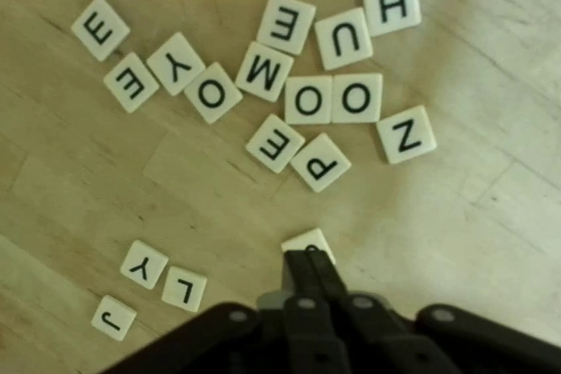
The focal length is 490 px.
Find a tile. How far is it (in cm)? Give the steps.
Location: (405, 130)
Opposite edges: (398, 113), (414, 157)
Size in the image = √((414 - 398)² + (157 - 113)²) = 47 px
Physical size ≈ 1.9 cm
Distance = focal length · physical size / size in the image = 490 · 1.9 / 47 = 19.8 cm
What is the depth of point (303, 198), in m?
0.21
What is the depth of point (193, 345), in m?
0.11
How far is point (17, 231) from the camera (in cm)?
24.5
